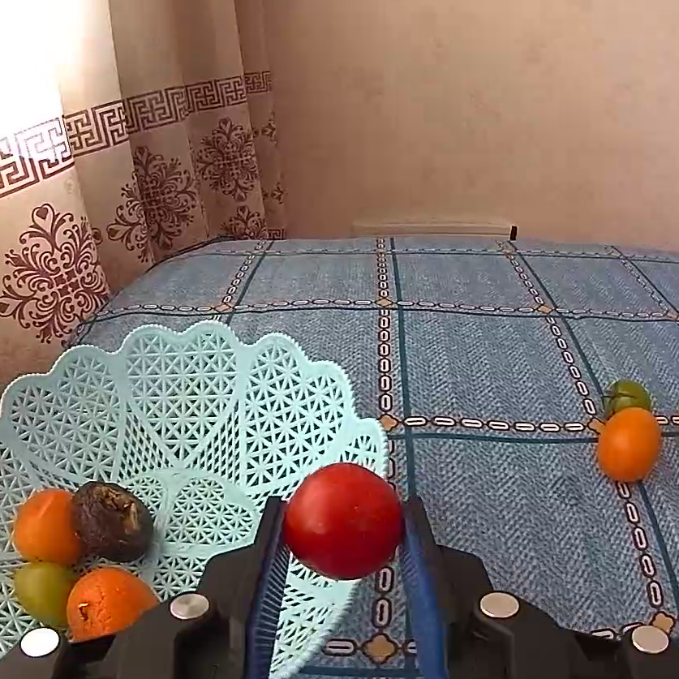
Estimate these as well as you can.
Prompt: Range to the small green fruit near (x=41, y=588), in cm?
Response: 16.7

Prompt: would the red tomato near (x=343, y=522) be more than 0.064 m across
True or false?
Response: False

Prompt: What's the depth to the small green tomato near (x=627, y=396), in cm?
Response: 25.3

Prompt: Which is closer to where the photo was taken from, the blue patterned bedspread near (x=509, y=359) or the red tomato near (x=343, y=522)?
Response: red tomato

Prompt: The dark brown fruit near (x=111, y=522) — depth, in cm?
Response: 19.1

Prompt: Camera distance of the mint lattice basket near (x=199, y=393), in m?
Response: 0.265

